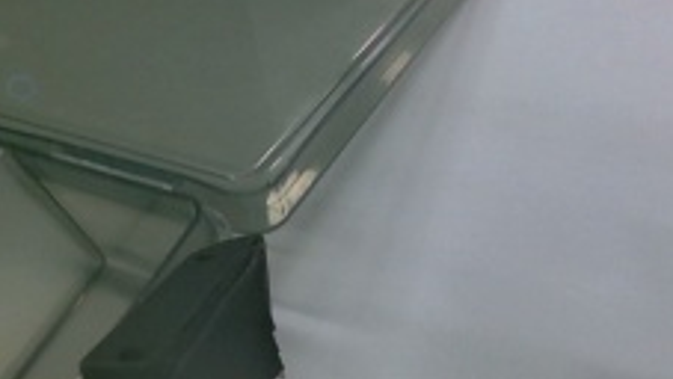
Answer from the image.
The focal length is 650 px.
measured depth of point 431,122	17 centimeters
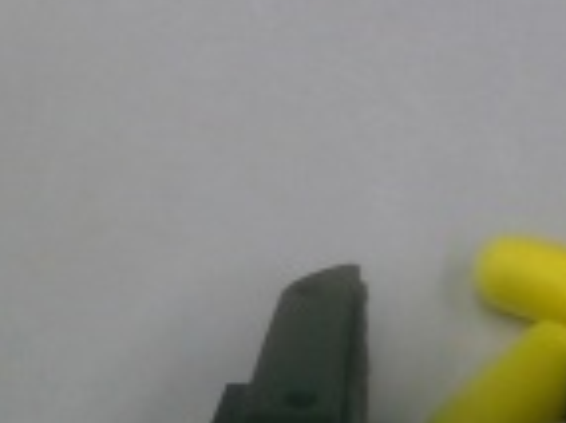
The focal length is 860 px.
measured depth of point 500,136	14 centimeters
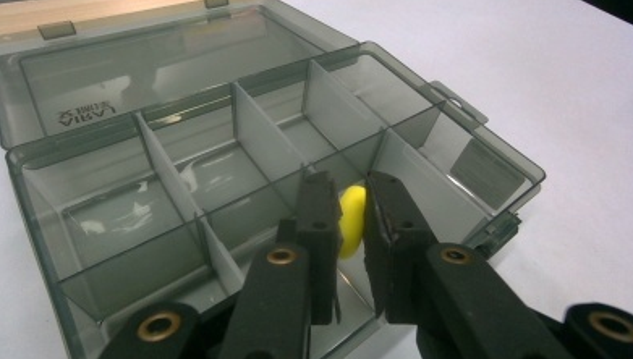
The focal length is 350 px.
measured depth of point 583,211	21 centimeters
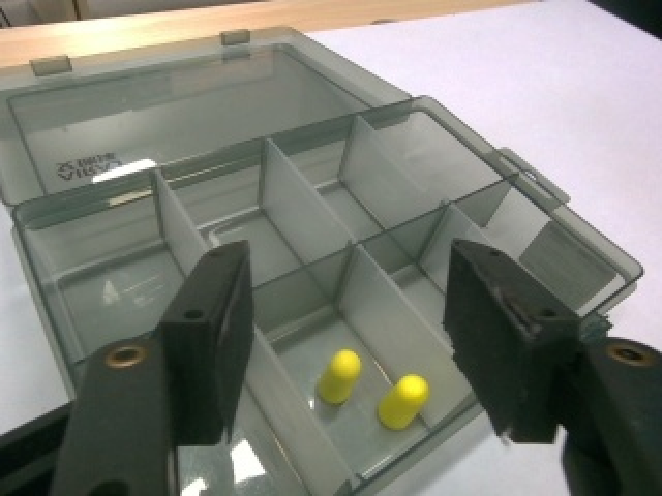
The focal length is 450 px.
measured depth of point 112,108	24 centimeters
